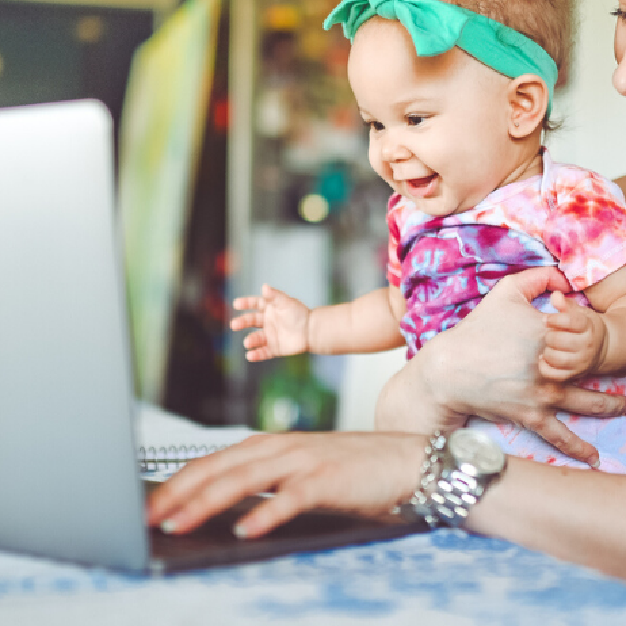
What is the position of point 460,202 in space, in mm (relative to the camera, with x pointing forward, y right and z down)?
(1181, 161, -121)

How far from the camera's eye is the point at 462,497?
29.1 inches

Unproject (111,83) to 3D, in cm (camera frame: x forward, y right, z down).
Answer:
(470, -86, -98)

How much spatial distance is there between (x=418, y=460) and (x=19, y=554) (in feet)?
0.89

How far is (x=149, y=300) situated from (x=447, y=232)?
11.5 ft

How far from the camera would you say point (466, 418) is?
110cm

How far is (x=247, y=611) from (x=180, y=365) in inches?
148

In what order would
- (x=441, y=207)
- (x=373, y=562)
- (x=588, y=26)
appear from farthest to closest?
(x=588, y=26)
(x=441, y=207)
(x=373, y=562)

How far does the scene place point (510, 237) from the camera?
1.14 meters

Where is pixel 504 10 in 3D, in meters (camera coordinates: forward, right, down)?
(1.17, 0.21, -0.33)

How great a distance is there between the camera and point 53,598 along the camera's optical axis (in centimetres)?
58

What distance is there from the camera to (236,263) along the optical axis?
410cm

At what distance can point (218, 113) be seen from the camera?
13.6 ft

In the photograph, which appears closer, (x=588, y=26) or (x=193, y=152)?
(x=588, y=26)

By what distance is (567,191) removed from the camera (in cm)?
112

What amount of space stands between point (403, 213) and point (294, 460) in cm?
58

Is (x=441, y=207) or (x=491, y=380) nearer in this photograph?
(x=491, y=380)

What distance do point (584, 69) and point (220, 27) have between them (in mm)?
1580

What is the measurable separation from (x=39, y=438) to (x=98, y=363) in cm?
8

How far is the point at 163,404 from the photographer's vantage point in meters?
4.29

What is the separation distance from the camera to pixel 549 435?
3.32ft

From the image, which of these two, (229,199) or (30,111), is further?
(229,199)

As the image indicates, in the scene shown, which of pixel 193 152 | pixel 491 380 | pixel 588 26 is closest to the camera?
pixel 491 380
